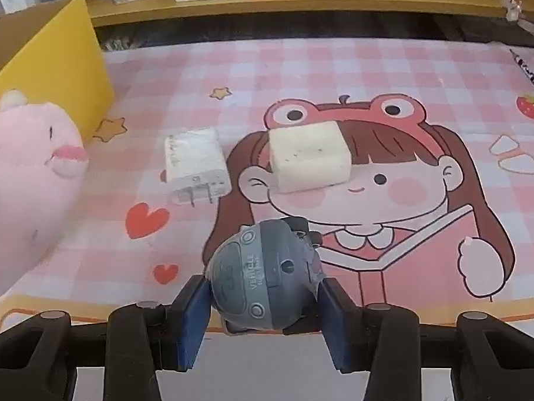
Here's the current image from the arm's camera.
If an object sitting exactly at the photo's centre swapped places with the yellow cardboard box at (52, 56), which way would the yellow cardboard box at (52, 56) move, left or right?
Right.
To keep the part of the yellow cardboard box at (52, 56) in view, which half of the photo should you cover, the right or left?
Right.
If I exchange the positions of the white charger at (195, 164) and the foam block at (308, 156), which way does the foam block at (308, 156) travel in this photo, right or left?
Left.
If the white charger at (195, 164) and the foam block at (308, 156) were packed into a tray keeping their left-to-right order from the photo, which end would the white charger at (195, 164) go in, right or left?
Left.
